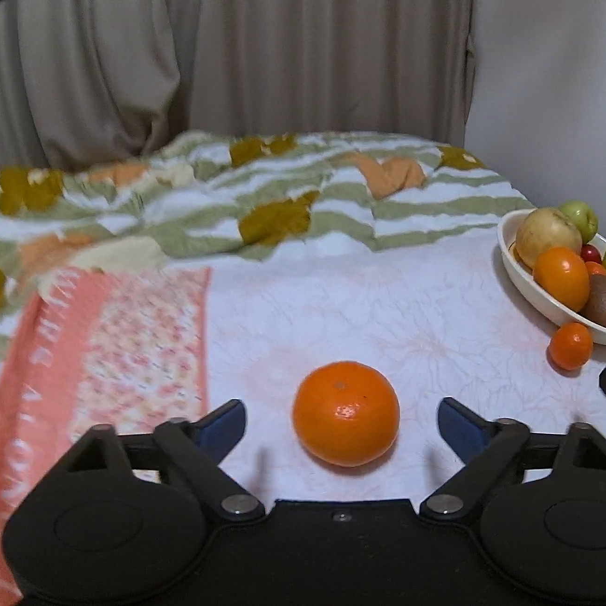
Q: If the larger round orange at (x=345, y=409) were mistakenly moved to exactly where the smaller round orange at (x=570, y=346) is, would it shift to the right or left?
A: right
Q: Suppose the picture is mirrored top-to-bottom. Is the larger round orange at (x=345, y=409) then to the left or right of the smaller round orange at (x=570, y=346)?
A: left
